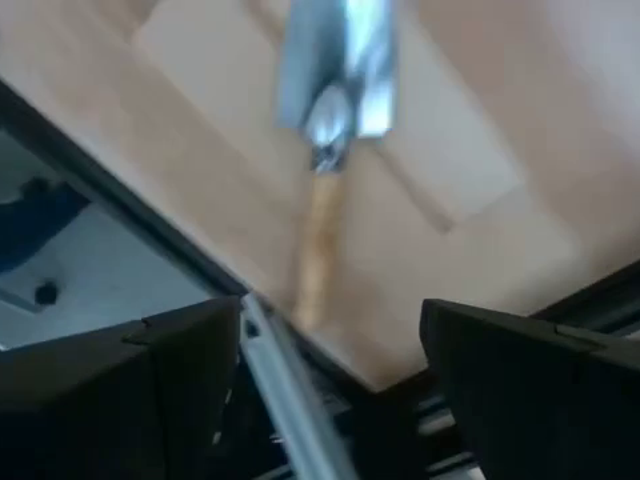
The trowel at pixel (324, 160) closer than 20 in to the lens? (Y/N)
Y.
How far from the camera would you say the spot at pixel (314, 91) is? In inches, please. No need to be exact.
About 7 in.
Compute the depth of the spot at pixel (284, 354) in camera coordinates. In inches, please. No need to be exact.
About 9 in.
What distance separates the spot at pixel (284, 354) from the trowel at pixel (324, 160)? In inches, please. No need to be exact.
About 4 in.
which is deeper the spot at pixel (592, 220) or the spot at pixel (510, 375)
The spot at pixel (592, 220).
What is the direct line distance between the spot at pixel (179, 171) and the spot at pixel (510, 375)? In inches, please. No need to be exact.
About 6 in.
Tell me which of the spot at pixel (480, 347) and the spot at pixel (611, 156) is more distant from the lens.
The spot at pixel (611, 156).
